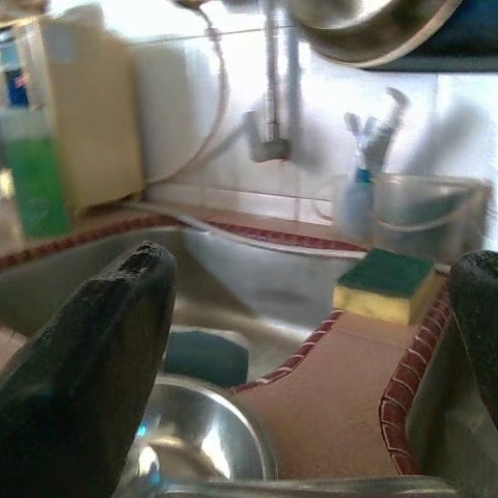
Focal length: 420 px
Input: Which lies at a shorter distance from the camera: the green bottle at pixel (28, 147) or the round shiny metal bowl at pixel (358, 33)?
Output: The round shiny metal bowl, it seems.
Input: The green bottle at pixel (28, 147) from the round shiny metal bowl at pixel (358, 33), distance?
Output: My estimate is 0.424 meters.
